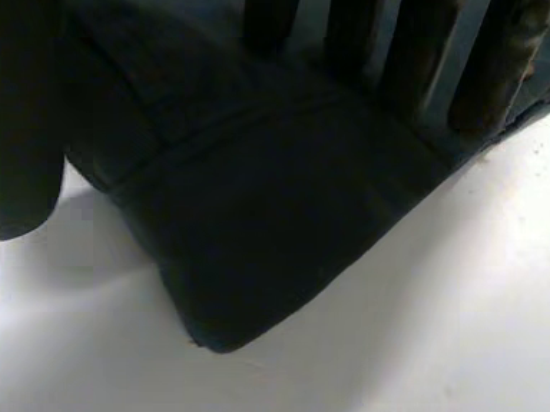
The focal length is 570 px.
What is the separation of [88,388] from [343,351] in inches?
2.19

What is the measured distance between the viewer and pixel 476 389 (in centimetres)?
13.5

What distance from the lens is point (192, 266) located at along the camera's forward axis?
12.2 centimetres

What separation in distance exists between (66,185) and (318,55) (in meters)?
0.09

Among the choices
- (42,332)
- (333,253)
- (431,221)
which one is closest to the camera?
(42,332)

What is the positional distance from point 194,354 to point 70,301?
28 mm

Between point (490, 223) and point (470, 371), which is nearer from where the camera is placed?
point (470, 371)

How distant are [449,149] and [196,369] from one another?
0.356 ft

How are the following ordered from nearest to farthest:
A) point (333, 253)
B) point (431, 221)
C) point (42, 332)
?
point (42, 332)
point (333, 253)
point (431, 221)

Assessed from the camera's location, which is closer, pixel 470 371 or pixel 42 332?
pixel 42 332

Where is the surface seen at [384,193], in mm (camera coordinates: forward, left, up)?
(155, -30, 3)

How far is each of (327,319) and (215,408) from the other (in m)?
0.03

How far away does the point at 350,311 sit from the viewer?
0.14m

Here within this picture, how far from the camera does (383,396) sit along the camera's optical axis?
12.6cm

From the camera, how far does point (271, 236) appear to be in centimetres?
13.2

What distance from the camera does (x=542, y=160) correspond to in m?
0.20

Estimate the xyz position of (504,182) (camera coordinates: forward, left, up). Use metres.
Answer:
(0.189, -0.077, 0.008)

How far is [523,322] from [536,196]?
5.5 centimetres

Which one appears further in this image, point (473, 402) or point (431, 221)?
point (431, 221)

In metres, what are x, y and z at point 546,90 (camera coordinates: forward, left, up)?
(0.224, -0.109, 0.046)

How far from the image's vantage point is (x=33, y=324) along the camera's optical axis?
0.11 metres

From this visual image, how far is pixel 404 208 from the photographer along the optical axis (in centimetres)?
15.8

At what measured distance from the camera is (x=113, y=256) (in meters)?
0.13
